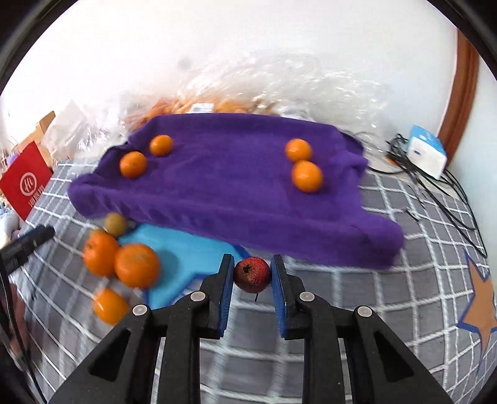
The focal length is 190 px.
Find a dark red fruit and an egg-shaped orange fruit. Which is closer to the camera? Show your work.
Dark red fruit: at (252, 272), depth ≈ 10.7 cm
Egg-shaped orange fruit: at (307, 177), depth ≈ 19.1 cm
Comparison: 10.7 < 19.1
Closer to the camera: dark red fruit
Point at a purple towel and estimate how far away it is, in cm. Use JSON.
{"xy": [223, 184], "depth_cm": 21.4}
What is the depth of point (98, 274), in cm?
12.3
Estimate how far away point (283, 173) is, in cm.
22.6
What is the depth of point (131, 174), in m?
0.215
